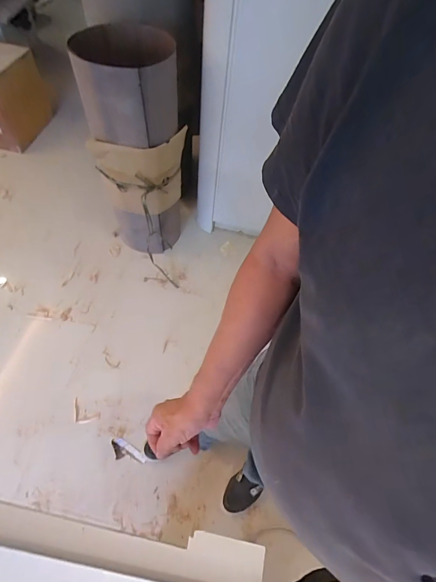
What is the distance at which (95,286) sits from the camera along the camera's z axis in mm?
1523

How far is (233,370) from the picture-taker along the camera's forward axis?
0.44 meters

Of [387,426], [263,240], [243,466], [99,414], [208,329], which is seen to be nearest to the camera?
[387,426]

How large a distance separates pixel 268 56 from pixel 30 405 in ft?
4.88

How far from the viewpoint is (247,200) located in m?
1.66

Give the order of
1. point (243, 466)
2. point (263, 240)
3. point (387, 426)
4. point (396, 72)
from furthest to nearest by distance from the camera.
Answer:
1. point (243, 466)
2. point (263, 240)
3. point (387, 426)
4. point (396, 72)

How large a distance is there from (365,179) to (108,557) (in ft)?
1.62

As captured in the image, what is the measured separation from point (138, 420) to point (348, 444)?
1152 millimetres

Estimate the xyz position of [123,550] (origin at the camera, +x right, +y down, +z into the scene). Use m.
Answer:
(-0.116, 0.320, 0.405)

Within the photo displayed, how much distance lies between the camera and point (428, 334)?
0.17 metres

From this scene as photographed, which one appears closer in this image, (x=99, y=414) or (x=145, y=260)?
(x=99, y=414)

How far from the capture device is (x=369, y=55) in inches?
6.57

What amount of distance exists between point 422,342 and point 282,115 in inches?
9.24

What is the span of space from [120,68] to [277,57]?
52.9 centimetres

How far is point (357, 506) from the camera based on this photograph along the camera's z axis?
234 millimetres

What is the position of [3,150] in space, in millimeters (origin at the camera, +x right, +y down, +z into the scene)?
(-1290, -843, 1961)

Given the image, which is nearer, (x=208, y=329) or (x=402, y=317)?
(x=402, y=317)

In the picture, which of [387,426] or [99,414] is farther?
[99,414]

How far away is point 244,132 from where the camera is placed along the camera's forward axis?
1.36m

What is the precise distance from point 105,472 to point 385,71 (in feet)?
4.28

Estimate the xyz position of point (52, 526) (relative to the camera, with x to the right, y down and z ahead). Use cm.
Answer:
(-20.7, 29.4, 40.9)

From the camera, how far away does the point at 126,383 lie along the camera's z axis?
1.32m

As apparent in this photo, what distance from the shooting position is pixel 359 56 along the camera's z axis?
17.1 cm
